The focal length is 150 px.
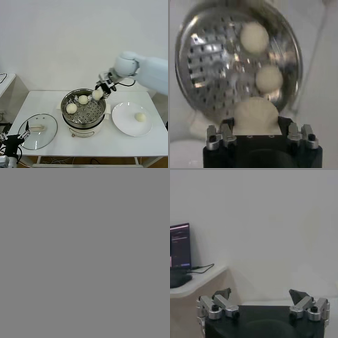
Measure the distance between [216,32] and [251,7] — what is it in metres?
0.105

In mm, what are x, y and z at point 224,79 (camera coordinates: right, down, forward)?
(-72, -10, 372)

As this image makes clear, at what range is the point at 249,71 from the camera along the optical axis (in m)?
0.400

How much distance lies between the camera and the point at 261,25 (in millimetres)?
379

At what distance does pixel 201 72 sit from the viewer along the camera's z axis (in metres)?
0.346

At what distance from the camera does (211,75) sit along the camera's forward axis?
357 mm

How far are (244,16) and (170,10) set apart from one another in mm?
253

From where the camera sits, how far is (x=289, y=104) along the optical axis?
373 mm

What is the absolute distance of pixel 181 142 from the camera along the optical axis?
0.418 meters

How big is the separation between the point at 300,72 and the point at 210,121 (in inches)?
9.92

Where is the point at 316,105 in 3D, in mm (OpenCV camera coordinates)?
(246, 86, 599)

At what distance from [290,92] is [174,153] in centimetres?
37.1

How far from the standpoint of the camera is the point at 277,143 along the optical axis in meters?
0.154

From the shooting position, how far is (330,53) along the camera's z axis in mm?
650

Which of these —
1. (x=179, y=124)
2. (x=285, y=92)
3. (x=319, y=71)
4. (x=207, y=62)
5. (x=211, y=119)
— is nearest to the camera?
(x=211, y=119)

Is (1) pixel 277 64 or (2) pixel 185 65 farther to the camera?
(1) pixel 277 64

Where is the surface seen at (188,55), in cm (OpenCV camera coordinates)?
(-14.7, -6.4, 33.2)

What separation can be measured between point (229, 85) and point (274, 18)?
203 millimetres

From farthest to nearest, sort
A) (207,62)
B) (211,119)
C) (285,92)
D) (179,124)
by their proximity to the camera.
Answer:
(179,124) > (285,92) > (207,62) > (211,119)

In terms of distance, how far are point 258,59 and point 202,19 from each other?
16.9cm

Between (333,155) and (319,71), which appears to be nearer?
(333,155)

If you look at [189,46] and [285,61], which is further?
[285,61]

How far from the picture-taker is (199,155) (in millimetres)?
452
